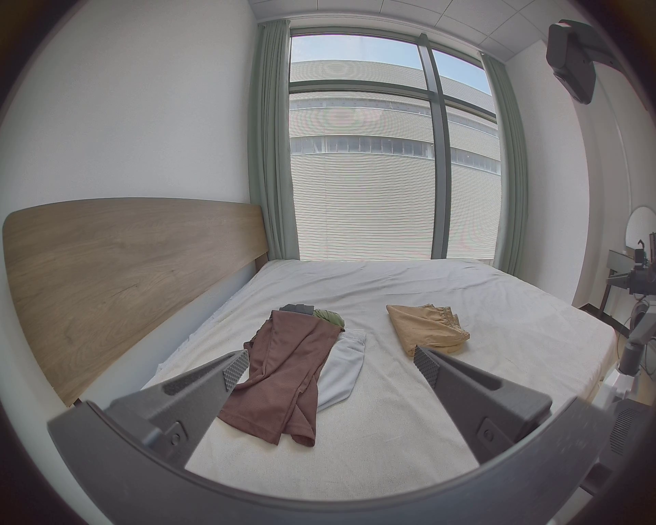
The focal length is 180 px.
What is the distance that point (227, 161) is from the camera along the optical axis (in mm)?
945

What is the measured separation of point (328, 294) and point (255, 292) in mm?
374

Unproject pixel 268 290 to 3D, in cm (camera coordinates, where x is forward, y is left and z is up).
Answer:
(88.2, 30.9, -14.3)

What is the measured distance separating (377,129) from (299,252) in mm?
1346

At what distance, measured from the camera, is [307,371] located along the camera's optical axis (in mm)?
376

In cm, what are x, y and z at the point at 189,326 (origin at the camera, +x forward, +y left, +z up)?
(54.4, 52.8, -24.5)

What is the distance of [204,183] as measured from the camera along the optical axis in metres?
0.737

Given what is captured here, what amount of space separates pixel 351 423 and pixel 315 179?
158.1 centimetres

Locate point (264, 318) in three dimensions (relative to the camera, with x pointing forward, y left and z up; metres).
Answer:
(0.649, 0.246, -0.215)

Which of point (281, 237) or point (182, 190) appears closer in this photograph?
point (182, 190)

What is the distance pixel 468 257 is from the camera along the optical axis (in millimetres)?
1525

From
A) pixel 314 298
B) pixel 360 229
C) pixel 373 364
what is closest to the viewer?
pixel 373 364

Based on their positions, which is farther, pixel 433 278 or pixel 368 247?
pixel 368 247

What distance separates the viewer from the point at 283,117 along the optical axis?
1144 millimetres

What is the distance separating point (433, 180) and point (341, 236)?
1.052m

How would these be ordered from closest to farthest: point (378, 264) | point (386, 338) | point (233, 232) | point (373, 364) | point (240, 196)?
point (373, 364) < point (386, 338) < point (233, 232) < point (240, 196) < point (378, 264)

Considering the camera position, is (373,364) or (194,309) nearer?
(373,364)

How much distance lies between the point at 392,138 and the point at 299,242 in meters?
1.297

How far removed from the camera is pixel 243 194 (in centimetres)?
119.4

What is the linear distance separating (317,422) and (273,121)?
1742mm

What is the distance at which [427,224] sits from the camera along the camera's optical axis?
1561 mm

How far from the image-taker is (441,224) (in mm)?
1477

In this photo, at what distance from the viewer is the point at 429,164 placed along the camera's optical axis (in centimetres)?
142.4
